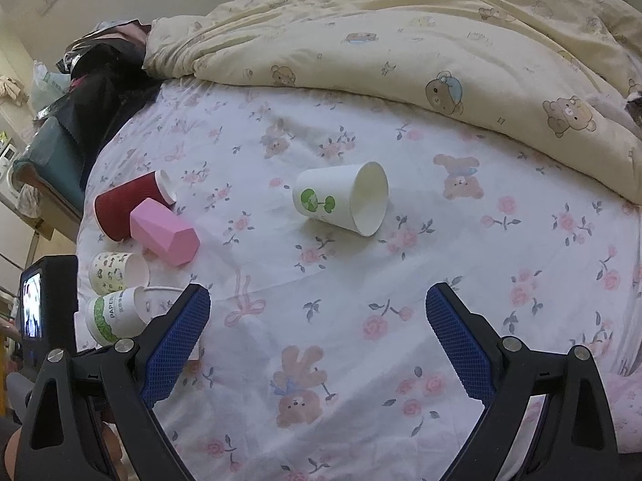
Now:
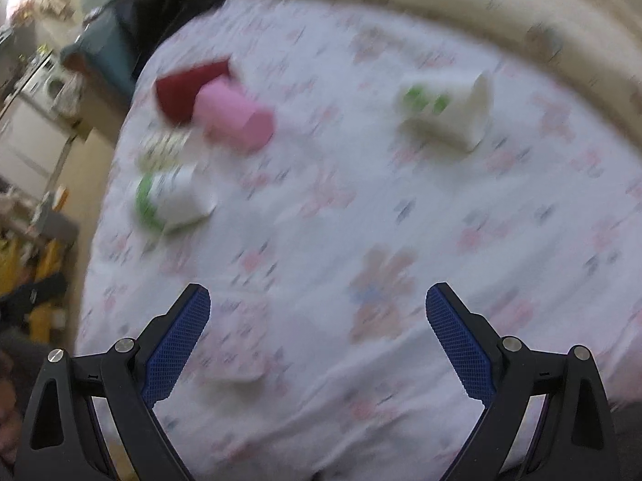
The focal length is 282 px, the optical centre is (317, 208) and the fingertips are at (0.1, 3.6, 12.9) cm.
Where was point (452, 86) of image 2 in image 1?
[337, 185]
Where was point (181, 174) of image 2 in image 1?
[125, 297]
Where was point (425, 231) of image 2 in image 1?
[333, 324]
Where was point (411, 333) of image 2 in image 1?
[326, 416]
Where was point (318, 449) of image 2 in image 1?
out of view
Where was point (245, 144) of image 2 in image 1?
[174, 261]
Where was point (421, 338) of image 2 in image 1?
[335, 419]
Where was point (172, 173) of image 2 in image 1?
[118, 295]
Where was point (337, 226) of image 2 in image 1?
[256, 330]
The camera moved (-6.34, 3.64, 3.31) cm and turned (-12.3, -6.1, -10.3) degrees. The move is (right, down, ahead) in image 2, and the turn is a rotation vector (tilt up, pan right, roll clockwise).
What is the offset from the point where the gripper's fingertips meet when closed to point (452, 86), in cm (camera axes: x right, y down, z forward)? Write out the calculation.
Match in image 1: (337, 185)
Lens distortion: too large to triangulate
Estimated depth ~ 20.3 cm
Right of the camera ~ 11.5 cm
Down from the camera ~ -10.3 cm
From the fingertips = (right, down, depth) - fingertips = (11.5, -10.3, 20.3) - (0.1, 3.6, 12.9) = (11.4, -13.9, 7.4) cm
Between the fingers? no
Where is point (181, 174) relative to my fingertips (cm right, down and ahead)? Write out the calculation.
Match in image 1: (125, 297)
Lens distortion: too large to triangulate
Estimated depth ~ 24.9 cm
Right of the camera ~ -13.1 cm
Down from the camera ~ -3.3 cm
From the fingertips = (right, down, depth) - fingertips = (-13.1, -3.3, 24.9) - (0.1, 3.6, 12.9) = (-13.2, -6.9, 12.0) cm
Between the fingers? no
